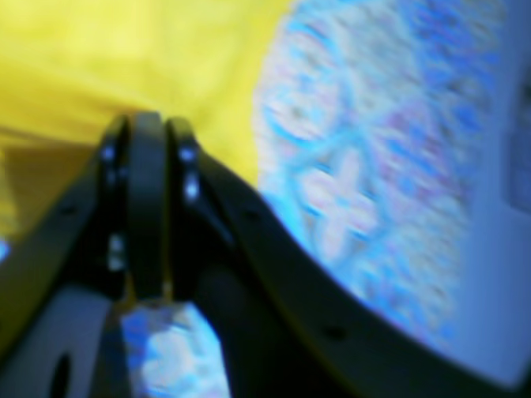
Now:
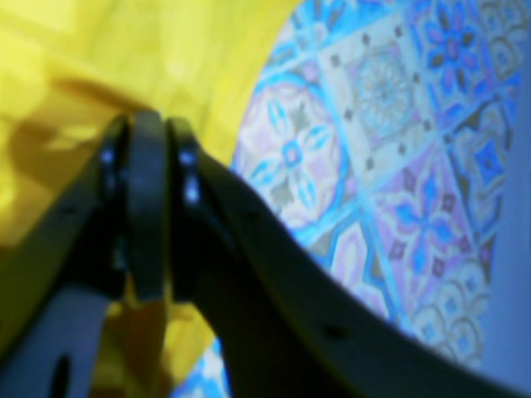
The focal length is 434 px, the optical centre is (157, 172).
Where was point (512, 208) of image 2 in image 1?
[489, 161]
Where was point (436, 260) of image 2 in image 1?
[421, 188]
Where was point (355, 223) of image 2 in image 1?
[353, 145]
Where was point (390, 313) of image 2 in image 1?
[380, 222]
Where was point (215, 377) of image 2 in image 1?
hidden
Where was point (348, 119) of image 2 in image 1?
[351, 67]
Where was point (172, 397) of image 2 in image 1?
hidden
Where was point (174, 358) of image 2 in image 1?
hidden
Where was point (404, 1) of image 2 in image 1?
out of view
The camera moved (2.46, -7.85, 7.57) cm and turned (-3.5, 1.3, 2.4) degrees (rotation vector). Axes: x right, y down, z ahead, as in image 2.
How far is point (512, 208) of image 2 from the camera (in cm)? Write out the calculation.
In image 1: (489, 161)
Lens distortion: small
Corrected for the turn = (489, 161) rotated by (3.5, -1.3, -2.4) degrees = (474, 121)
Disparity in y = 121 − 208 = -87 px
Pixels from centre = 121 − 172 = -51 px
Depth = (focal length × move down − pixels from centre × move ahead) / disparity = (434 × (-7.85) − (-51) × 7.57) / (-87) = (-3406.9 − (-386.07)) / (-87) = -3020.83 / (-87) = 34.7 cm
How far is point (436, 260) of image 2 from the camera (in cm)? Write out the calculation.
In image 1: (421, 188)
Lens distortion: small
Corrected for the turn = (421, 188) rotated by (3.5, -1.3, -2.4) degrees = (408, 151)
Disparity in y = 151 − 260 = -109 px
Pixels from centre = 151 − 172 = -21 px
Depth = (focal length × move down − pixels from centre × move ahead) / disparity = (434 × (-7.85) − (-21) × 7.57) / (-109) = (-3406.9 − (-158.97)) / (-109) = -3247.93 / (-109) = 29.8 cm
